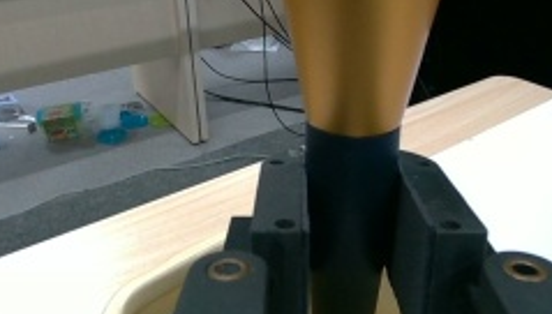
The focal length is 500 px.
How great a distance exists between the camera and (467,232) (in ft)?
0.213

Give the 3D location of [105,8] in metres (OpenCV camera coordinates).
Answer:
(-0.463, -0.406, 1.392)

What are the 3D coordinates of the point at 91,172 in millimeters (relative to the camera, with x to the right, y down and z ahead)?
(-592, 48, 1650)

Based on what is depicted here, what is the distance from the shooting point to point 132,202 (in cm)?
151.3

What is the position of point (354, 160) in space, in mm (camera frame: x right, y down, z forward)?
(12, 1, 74)

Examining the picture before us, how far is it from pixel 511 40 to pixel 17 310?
1.119 m

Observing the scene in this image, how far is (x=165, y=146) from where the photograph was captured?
1.784 m

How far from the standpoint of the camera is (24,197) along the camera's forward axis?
1542 millimetres

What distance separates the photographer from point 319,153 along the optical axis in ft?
0.250

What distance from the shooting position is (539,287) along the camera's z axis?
62mm

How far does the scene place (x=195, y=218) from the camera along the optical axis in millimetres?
357

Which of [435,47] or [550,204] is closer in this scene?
[550,204]

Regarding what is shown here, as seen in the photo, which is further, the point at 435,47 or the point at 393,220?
the point at 435,47

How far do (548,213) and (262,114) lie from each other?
1.688 meters

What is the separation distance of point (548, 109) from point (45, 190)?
148.2 cm

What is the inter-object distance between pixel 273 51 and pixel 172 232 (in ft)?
6.130

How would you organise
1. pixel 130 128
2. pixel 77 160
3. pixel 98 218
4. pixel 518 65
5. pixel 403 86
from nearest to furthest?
1. pixel 403 86
2. pixel 518 65
3. pixel 98 218
4. pixel 77 160
5. pixel 130 128

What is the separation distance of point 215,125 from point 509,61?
109.6 centimetres

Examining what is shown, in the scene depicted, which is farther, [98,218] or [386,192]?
[98,218]

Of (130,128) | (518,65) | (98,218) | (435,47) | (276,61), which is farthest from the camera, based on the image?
(276,61)

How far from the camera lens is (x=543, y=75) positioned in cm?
106.3

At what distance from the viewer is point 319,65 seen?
0.068 meters
